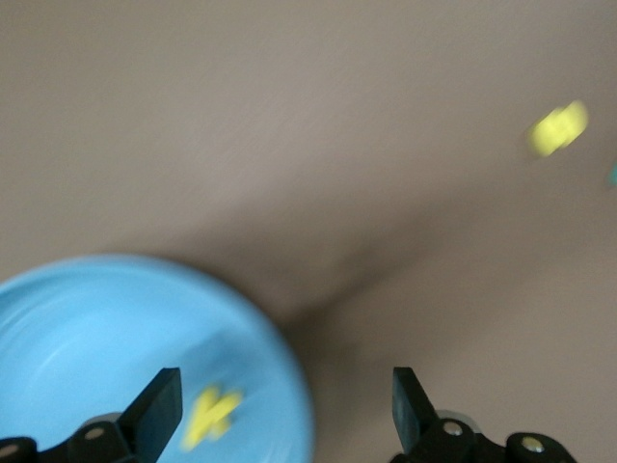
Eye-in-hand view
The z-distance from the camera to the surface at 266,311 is 214 millimeters.
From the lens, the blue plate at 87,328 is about 200 millimeters away.
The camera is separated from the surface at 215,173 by 203 millimeters.
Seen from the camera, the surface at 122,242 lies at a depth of 202 millimeters.
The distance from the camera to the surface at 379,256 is 217 millimeters.
